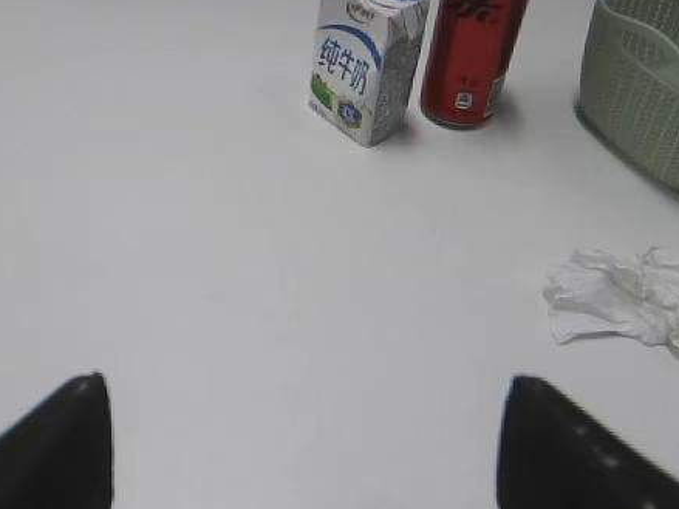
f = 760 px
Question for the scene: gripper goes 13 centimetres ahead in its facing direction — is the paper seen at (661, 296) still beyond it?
Yes

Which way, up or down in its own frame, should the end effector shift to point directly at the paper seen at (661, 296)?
Down

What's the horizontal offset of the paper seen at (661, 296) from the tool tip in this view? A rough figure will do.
20 centimetres right

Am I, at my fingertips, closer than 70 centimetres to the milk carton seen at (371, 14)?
Yes

